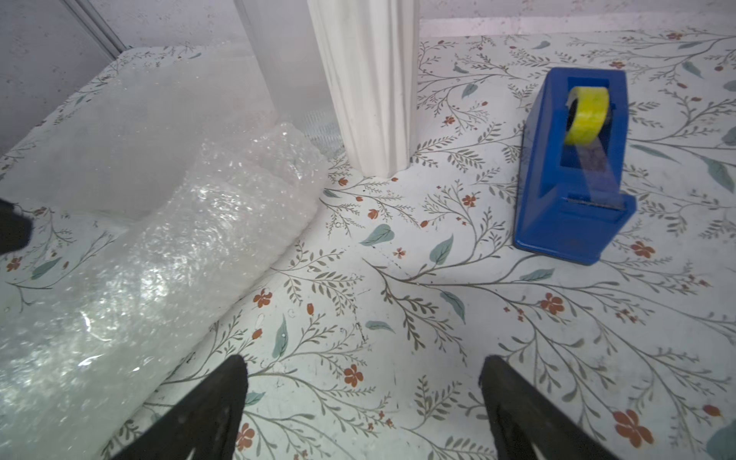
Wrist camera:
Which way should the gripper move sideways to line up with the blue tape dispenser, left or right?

Right

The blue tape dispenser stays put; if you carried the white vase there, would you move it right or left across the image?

Right

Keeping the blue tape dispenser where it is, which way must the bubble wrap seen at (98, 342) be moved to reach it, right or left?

Right

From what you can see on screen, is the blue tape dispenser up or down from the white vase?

Down

